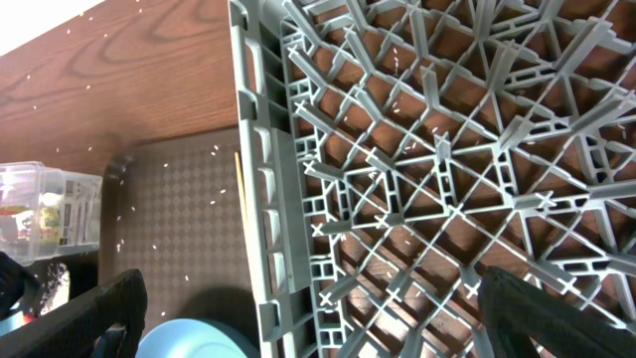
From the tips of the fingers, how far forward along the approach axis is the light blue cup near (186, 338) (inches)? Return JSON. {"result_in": 7.7}
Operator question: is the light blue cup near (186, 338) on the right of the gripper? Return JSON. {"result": false}
